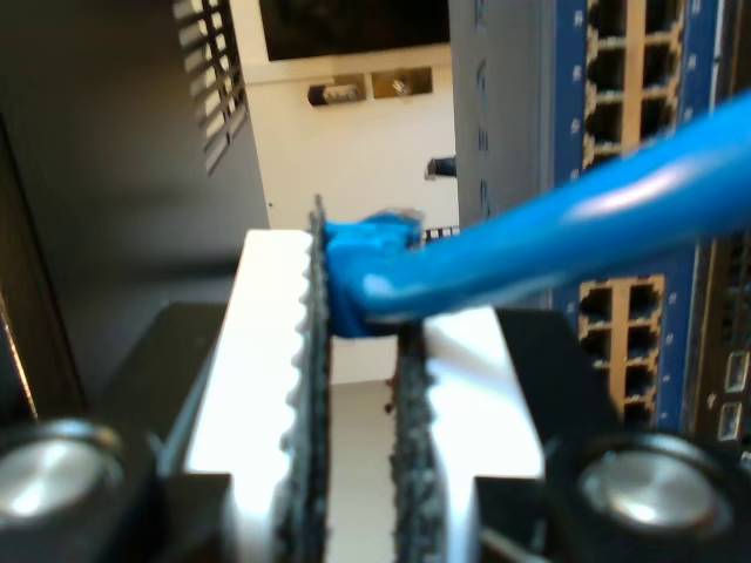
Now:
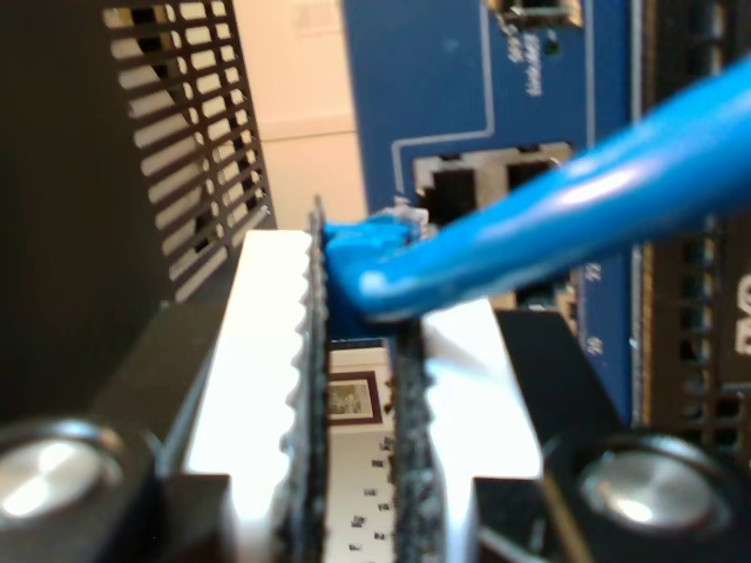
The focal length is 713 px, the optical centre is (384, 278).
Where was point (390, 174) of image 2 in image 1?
out of view
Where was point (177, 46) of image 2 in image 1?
out of view
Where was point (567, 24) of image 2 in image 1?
out of view
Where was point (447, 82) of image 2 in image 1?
out of view
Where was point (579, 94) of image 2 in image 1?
out of view
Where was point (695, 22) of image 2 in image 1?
out of view
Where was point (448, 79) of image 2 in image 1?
out of view
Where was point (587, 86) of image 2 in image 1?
out of view
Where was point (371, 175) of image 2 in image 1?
out of view
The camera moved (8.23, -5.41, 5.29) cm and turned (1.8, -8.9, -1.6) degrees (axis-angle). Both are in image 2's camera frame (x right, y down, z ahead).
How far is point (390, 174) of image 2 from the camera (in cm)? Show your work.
Same point in image 1: out of view, so can't triangulate
Estimated depth: about 12.7 cm
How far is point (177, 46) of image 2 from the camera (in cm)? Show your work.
Same point in image 1: out of view, so can't triangulate
Estimated depth: about 43.3 cm
